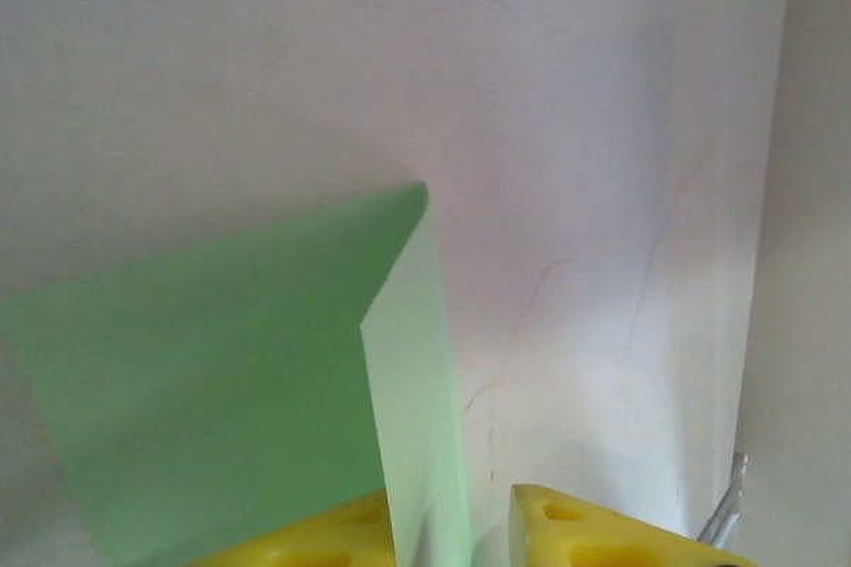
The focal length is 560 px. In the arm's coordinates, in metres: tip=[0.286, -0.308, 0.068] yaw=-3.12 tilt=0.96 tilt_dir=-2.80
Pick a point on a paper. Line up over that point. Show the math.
Paper: pixel (212, 392)
Spot straight below the gripper: (277, 440)
Error right in the picture ≈ -0.014 m
Error up in the picture ≈ 0.015 m
Picture right, in the arm's axes = (cos(yaw), sin(yaw)) = (cos(-3.12), sin(-3.12)) = (-1.000, -0.022)
Picture up, in the arm's axes = (-sin(yaw), cos(yaw)) = (0.022, -1.000)
Move = error right · picture right + error up · picture up = -0.014 · (-1.000, -0.022) + 0.015 · (0.022, -1.000) = (0.014, -0.015) m
Goal = tip + move = (0.286, -0.308) + (0.014, -0.015) = (0.300, -0.323) m
Distance to move = √(0.014² + (-0.015)²) = 0.021 m
Lined up already (within 0.02 m)? 0.021 ≥ 0.02, so no
